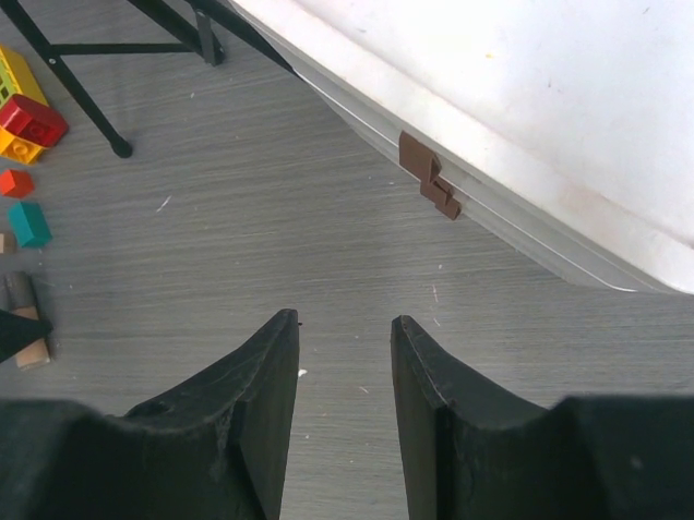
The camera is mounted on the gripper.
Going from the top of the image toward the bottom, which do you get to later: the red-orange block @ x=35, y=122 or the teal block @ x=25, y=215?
The teal block.
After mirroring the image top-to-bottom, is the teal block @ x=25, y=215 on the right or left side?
Left.
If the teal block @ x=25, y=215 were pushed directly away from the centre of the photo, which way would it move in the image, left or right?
Left.
